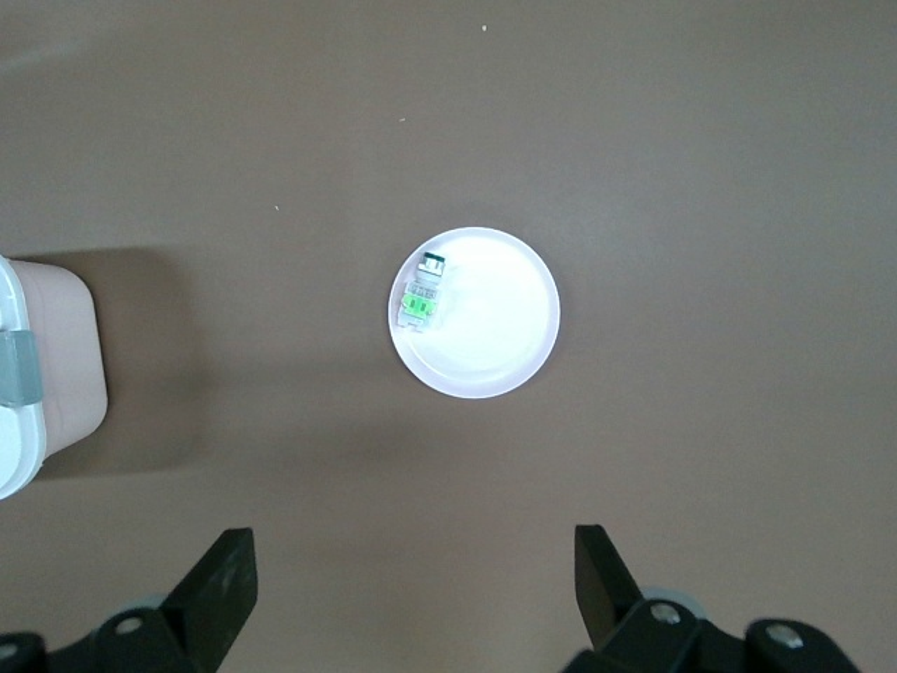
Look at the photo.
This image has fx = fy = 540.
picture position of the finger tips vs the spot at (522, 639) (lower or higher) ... Higher.
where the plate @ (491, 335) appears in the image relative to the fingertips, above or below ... Above.
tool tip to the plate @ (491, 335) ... 0.445 m.
